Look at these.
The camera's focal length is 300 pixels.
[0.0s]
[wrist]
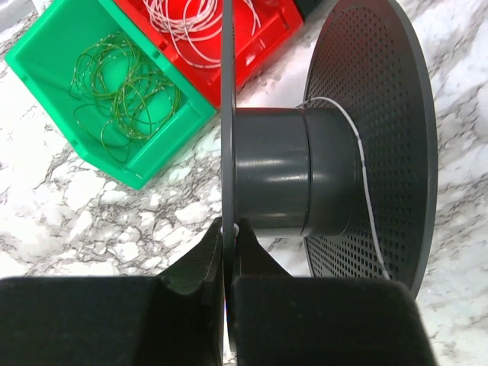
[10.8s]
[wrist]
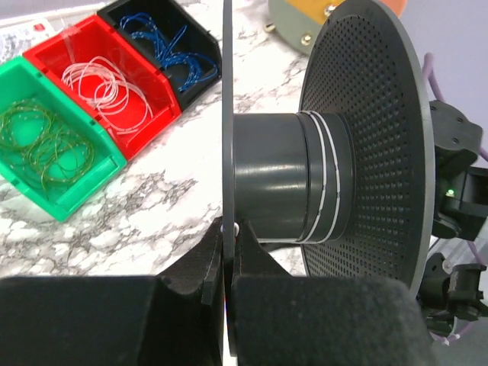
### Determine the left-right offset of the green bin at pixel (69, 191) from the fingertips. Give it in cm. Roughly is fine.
Left: 23 centimeters.

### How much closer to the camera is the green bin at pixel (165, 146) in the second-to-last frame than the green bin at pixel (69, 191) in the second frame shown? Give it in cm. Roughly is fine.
8 centimeters.

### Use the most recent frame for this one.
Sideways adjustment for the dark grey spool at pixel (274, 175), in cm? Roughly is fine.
Right: 2 centimeters.

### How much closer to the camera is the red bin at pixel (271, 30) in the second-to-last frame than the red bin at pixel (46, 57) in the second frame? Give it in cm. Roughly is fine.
12 centimeters.

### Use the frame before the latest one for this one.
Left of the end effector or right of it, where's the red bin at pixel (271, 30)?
Right.

